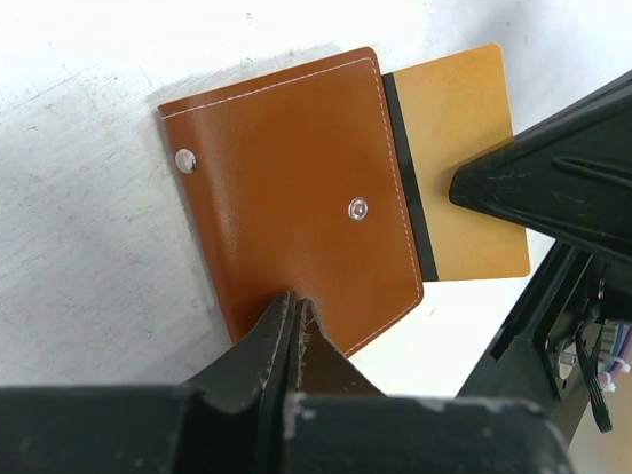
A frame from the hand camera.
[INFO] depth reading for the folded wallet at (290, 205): 6 in
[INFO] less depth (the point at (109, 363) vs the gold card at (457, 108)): the point at (109, 363)
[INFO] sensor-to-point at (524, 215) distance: 6 in
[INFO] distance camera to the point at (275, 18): 6 in
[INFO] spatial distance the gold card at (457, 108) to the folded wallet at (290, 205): 3 in
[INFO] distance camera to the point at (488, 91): 6 in
